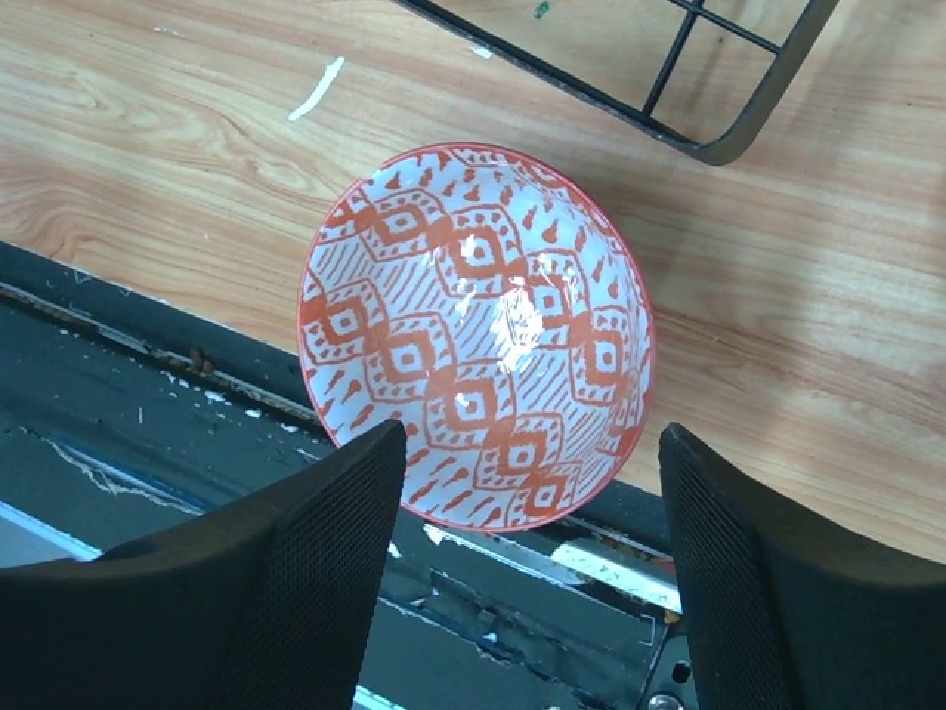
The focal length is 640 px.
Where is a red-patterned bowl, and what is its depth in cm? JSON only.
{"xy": [476, 317], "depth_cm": 23.7}
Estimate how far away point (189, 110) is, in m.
0.269
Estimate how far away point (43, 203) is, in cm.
30.7
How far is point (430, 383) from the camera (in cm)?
23.8
